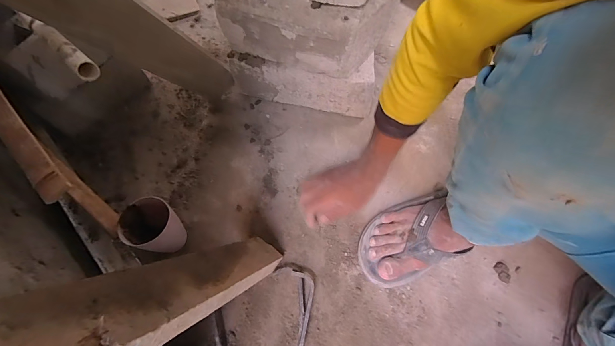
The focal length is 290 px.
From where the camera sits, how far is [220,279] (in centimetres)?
29.1

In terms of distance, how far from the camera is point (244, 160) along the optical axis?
571 millimetres

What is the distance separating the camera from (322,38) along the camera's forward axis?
0.446 m

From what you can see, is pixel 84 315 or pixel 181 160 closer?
pixel 84 315

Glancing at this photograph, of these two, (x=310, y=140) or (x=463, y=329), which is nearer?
(x=463, y=329)

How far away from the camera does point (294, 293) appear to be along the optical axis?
0.463 m

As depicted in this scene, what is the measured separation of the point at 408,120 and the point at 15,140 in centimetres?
45.9

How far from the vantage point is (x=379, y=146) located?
422mm

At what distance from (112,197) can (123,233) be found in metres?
0.156

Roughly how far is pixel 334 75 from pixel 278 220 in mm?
270

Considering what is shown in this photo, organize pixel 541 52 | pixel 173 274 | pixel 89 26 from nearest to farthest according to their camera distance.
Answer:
1. pixel 541 52
2. pixel 173 274
3. pixel 89 26

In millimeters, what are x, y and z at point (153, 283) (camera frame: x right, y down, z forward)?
(-118, 84, 226)

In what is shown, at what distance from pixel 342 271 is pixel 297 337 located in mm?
117

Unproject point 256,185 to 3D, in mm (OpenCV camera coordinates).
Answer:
(-94, 23, 547)

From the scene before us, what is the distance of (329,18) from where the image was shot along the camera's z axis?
0.423 meters

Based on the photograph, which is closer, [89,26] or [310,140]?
[89,26]

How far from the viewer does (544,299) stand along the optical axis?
0.456 meters

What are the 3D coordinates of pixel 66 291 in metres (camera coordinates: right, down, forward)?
(-0.139, 0.068, 0.169)

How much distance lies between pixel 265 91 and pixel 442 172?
37.6 cm

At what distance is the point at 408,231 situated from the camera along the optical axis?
0.463m

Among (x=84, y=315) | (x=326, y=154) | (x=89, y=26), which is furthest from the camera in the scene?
(x=326, y=154)

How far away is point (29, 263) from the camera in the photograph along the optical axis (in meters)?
0.355

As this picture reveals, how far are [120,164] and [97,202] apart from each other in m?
0.149
